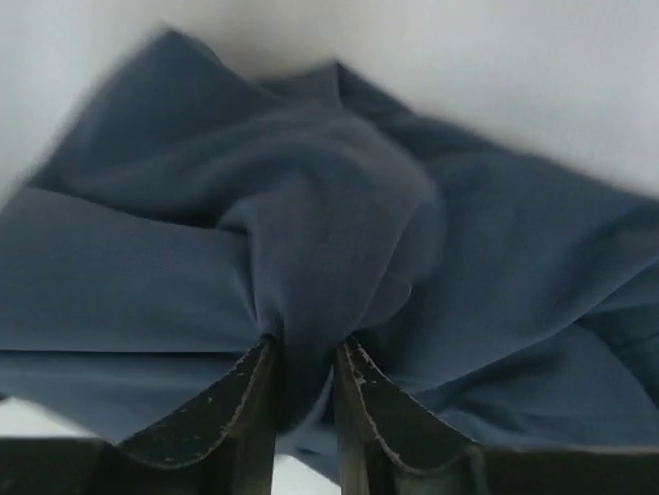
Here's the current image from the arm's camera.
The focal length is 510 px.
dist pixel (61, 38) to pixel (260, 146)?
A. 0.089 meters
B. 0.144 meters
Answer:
B
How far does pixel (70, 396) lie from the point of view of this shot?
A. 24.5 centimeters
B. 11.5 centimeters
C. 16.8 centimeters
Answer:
C
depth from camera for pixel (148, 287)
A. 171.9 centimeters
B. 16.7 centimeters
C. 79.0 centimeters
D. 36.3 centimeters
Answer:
B
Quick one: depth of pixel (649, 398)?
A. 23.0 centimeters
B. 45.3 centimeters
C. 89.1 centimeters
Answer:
A
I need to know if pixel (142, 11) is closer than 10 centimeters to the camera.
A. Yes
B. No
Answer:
B
